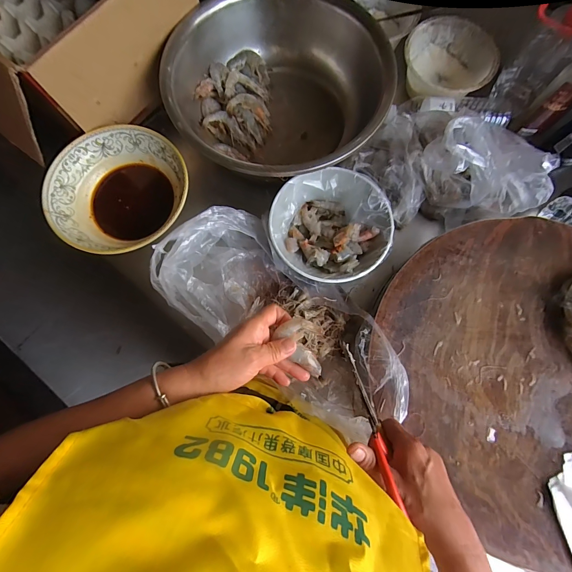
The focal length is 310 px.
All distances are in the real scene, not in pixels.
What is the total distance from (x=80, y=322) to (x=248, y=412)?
1.269 metres

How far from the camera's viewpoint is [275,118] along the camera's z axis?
61.4 centimetres

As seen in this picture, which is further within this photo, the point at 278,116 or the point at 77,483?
the point at 278,116

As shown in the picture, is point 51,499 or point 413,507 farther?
point 413,507

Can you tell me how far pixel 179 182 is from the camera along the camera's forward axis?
52.7cm

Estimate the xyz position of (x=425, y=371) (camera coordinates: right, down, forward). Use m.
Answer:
(0.194, 0.120, 0.431)

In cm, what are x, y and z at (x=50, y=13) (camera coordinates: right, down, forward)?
(-39.4, -45.6, 51.8)

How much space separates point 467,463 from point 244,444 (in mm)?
334

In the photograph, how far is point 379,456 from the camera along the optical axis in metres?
0.299

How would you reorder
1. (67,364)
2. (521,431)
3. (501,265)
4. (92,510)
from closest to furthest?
(92,510) < (521,431) < (501,265) < (67,364)

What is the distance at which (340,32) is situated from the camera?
0.508 m

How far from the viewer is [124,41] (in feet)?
1.585

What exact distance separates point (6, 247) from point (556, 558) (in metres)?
1.898

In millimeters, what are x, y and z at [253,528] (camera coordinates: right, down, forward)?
(-19, 138, 176)

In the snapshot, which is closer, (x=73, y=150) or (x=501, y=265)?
(x=501, y=265)

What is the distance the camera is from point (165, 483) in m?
0.182

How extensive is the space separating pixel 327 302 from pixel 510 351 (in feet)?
0.871

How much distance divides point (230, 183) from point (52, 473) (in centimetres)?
64.1

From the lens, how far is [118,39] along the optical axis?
0.475m

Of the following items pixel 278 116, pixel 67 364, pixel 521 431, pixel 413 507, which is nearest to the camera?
pixel 413 507

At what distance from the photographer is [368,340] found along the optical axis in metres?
0.438

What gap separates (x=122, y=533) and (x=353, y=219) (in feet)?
1.536

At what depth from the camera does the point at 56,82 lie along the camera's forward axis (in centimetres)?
44.5
